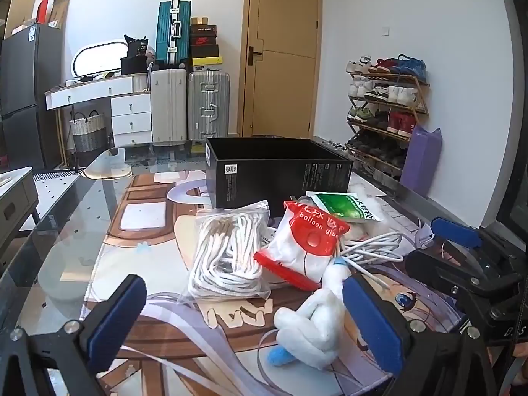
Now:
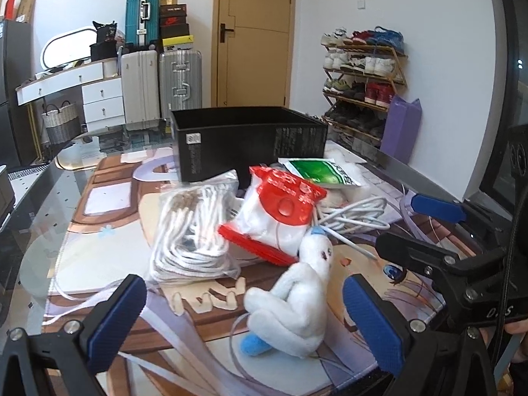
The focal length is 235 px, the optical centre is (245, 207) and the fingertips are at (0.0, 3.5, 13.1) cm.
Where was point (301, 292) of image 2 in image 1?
[324, 313]
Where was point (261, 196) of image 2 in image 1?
[292, 229]
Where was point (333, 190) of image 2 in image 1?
[355, 224]
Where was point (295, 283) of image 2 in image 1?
[319, 305]
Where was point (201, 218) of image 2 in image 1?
[238, 243]
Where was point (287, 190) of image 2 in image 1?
[316, 224]
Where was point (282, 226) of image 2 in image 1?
[309, 255]
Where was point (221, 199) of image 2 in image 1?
[256, 228]
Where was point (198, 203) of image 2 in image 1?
[233, 230]
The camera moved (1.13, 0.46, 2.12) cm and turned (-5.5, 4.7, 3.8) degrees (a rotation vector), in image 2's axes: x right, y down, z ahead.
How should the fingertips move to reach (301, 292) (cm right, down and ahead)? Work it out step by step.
Match in image 1: (324, 313)
Lens distortion: too large to triangulate
Depth ≈ 11.3 cm
Right of the camera ≈ 2.9 cm
Down from the camera ≈ 4.4 cm
From the fingertips = (right, down, depth) - fingertips = (2.9, 4.4, 11.3) - (0.0, 3.5, 13.1) = (2.9, 0.9, -1.8) cm
Would the fingertips close on that exact spot? maybe
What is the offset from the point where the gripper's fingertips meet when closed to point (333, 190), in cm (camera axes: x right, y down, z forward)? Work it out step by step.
Match in image 1: (355, 224)
Lens distortion: small
Corrected for the turn = (355, 224) rotated by (5.5, -4.7, -3.8) degrees = (332, 195)
Shift in y = 195 - 190 = 5 px, too small to triangulate
Depth ≈ 20.6 cm
Right of the camera ≈ 8.1 cm
Down from the camera ≈ -1.6 cm
From the fingertips = (right, down, depth) - fingertips = (8.1, -1.6, 20.6) - (0.0, 3.5, 13.1) = (8.1, -5.1, 7.5) cm
Would the fingertips close on that exact spot? no
